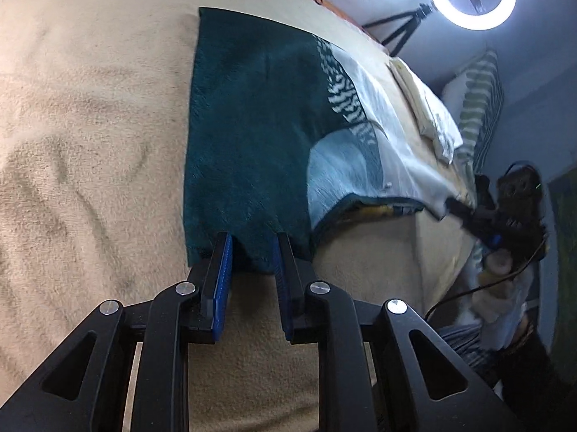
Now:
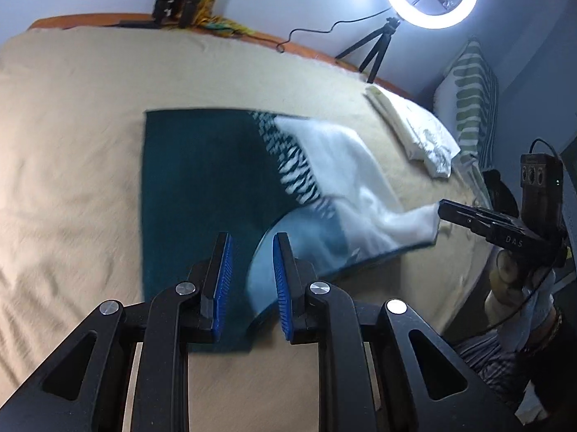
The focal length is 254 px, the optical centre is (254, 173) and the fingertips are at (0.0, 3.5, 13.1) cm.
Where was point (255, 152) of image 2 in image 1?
[310, 68]
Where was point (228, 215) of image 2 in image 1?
[280, 118]
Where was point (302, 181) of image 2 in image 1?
[349, 102]
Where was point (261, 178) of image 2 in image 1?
[312, 92]
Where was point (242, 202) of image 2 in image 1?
[294, 111]
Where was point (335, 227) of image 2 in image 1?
[373, 154]
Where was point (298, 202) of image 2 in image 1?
[345, 119]
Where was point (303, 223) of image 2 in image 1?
[345, 143]
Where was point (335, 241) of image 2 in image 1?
[372, 168]
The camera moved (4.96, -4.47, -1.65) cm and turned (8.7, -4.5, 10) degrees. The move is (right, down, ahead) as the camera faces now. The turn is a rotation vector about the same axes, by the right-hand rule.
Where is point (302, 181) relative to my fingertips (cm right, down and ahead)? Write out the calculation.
Same point in image 1: (349, 102)
Lens distortion: too large to triangulate
Depth by eye ≈ 22.7 cm
Right of the camera = (x − centre x) × depth ÷ focal length = (302 − 254) × 22.7 ÷ 254 = 4.3 cm
Down from the camera = (y − centre y) × depth ÷ focal length = (181 − 173) × 22.7 ÷ 254 = 0.7 cm
From the fingertips = (right, down, depth) − fingertips = (4.3, 0.7, 22.7) − (0.0, 3.5, 13.1) = (4.3, -2.8, 9.6) cm
If I closed now, would that point be between the fingertips? no
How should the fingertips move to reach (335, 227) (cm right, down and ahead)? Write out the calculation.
Same point in image 1: (373, 154)
Lens distortion: too large to triangulate
Depth by eye ≈ 20.3 cm
Right of the camera ≈ 6.9 cm
Down from the camera ≈ 4.6 cm
From the fingertips = (right, down, depth) − fingertips = (6.9, 4.6, 20.3) − (0.0, 3.5, 13.1) = (6.9, 1.1, 7.2) cm
If I closed now, would that point be between the fingertips? no
